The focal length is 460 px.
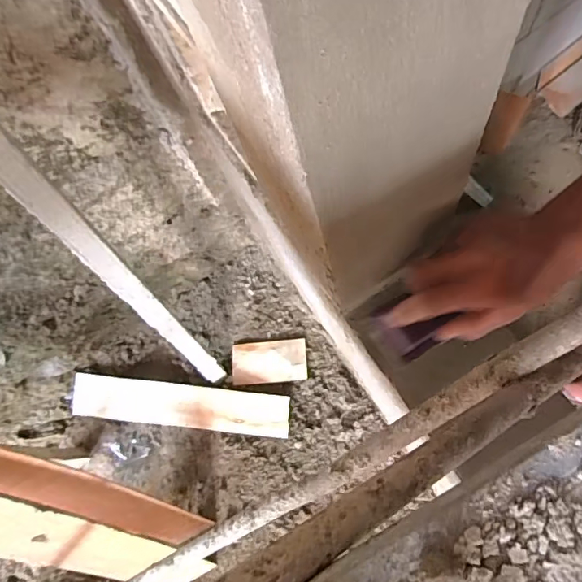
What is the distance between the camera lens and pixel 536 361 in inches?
11.33

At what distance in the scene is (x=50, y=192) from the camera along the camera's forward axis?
54.0 cm

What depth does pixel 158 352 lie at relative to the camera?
1.219 meters

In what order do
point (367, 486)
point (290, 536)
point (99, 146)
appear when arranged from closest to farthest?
1. point (290, 536)
2. point (367, 486)
3. point (99, 146)

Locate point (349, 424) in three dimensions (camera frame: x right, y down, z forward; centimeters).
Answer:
(14.7, 31.5, 107.9)

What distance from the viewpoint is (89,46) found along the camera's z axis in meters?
0.613

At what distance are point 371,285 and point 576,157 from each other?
109.8cm

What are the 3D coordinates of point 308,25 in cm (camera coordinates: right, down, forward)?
(0.7, -8.5, 14.6)

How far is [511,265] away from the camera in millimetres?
329

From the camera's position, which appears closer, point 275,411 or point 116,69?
point 116,69

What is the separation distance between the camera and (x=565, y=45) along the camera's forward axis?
3.870 feet

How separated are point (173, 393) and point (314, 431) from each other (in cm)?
34.9

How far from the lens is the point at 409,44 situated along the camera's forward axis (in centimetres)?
17.9

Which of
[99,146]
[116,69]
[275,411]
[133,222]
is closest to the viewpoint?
[116,69]

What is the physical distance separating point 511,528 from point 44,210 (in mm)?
552

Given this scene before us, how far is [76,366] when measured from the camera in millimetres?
1170

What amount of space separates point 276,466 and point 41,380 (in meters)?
0.566

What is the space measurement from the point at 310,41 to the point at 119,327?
1082 millimetres

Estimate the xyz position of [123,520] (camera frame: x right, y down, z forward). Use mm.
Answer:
(-310, 438, 940)

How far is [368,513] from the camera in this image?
8.46 inches

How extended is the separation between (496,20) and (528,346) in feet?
0.646

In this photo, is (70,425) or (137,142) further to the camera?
(70,425)

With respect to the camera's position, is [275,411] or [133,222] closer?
[133,222]
